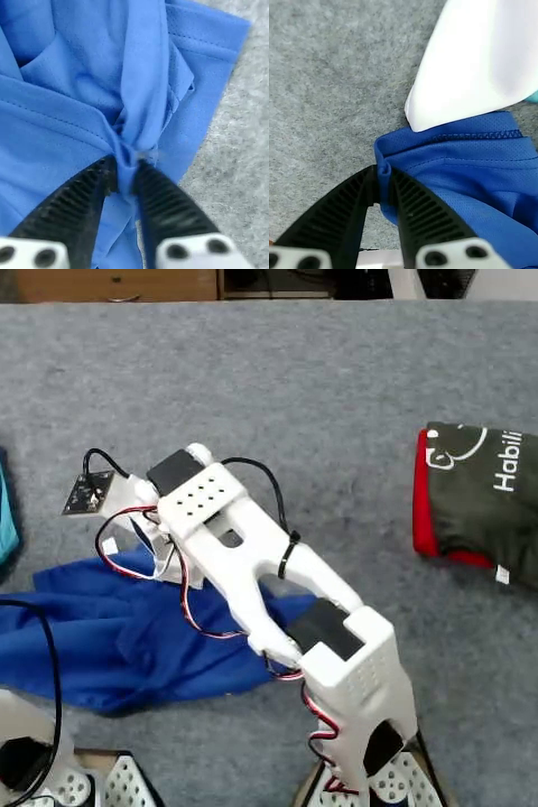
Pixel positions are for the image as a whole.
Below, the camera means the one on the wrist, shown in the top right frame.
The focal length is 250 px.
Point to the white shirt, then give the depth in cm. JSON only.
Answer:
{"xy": [488, 50], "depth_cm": 10.5}

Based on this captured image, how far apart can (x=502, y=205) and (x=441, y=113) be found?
0.245 ft

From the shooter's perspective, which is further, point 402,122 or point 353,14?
point 402,122

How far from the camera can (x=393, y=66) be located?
12.8 centimetres

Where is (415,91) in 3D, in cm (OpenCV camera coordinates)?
(0.5, -2.0, 11.5)

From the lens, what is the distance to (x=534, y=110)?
15.3 centimetres

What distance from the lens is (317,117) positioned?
14.3 centimetres

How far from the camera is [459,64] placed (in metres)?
0.11

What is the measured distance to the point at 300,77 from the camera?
0.13 m

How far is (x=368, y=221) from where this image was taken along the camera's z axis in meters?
0.21

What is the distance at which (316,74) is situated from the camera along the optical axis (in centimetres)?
12.7

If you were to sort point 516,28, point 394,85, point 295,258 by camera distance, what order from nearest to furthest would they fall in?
1. point 295,258
2. point 516,28
3. point 394,85

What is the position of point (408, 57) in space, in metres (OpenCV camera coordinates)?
(0.003, -0.038, 0.125)

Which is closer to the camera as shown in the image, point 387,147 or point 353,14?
point 353,14

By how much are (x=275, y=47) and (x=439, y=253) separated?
111mm

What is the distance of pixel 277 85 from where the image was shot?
129mm

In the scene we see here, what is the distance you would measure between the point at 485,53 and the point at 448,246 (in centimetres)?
7.5
